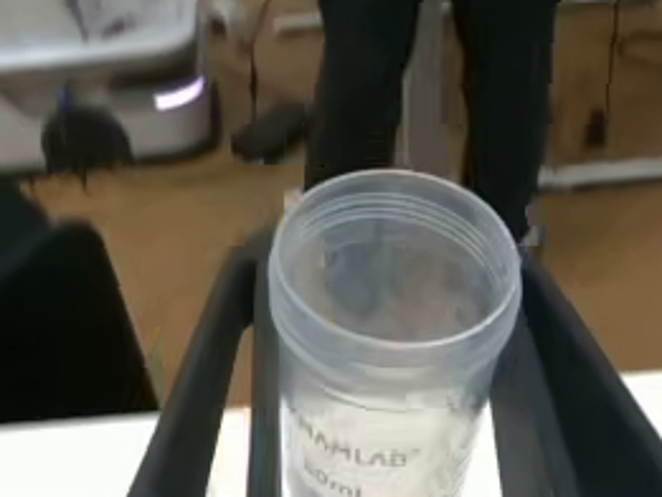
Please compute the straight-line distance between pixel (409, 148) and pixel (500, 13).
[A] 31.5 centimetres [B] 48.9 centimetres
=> [B]
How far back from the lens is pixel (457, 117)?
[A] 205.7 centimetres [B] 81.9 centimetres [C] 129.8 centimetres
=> [A]
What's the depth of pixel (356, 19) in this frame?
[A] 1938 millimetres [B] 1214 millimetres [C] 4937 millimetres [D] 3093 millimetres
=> [B]
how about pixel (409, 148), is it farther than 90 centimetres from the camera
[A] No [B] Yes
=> [B]
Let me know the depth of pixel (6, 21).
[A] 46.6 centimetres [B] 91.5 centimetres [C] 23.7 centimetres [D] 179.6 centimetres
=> [D]
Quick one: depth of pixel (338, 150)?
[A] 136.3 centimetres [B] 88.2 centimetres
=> [A]
